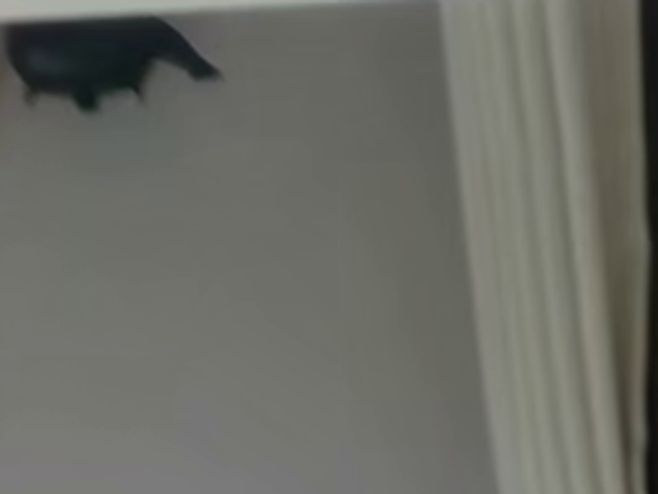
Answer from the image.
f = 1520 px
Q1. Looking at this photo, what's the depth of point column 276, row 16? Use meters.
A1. Close to 1.574 meters.

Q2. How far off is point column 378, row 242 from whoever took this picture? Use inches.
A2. It's 62.1 inches away.

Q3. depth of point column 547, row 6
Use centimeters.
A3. Around 123.7 centimeters.

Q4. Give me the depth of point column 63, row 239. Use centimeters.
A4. Close to 156.7 centimeters.

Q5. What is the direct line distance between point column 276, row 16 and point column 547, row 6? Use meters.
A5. About 0.411 meters.

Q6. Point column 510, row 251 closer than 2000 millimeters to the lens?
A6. yes

